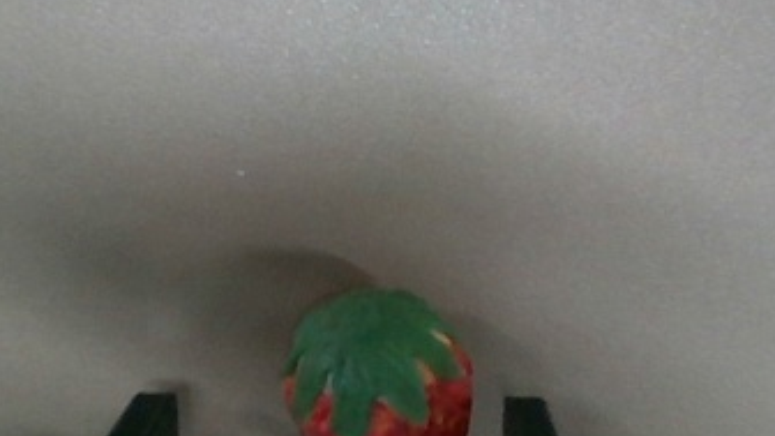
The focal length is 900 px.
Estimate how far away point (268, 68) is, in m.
0.158
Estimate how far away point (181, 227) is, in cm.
15.9
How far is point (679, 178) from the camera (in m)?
0.162
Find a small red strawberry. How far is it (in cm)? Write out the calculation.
Position in the image: (379, 379)
Opposite edges: (300, 427), (459, 347)
Apparent span = sqrt((459 - 300)**2 + (427 - 347)**2) = 178 px
Physical span ~ 2.9 cm
Depth = focal length * physical span / apparent span = 900 * 2.9 / 178 = 14.7 cm
